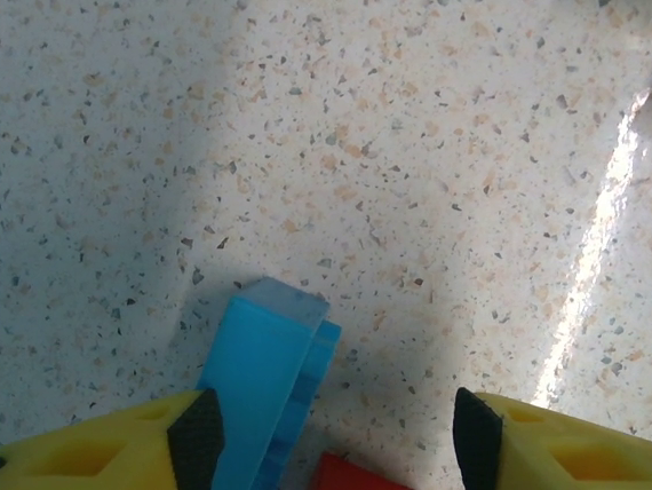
blue brick (x, y): (264, 390)
point (288, 85) distance from viewpoint: 119 mm
point (416, 205) distance from lens: 118 mm
